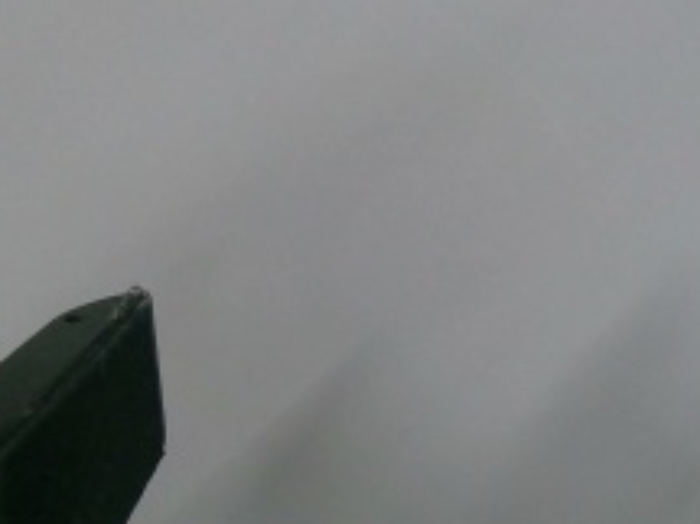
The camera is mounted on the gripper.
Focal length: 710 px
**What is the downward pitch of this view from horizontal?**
61 deg

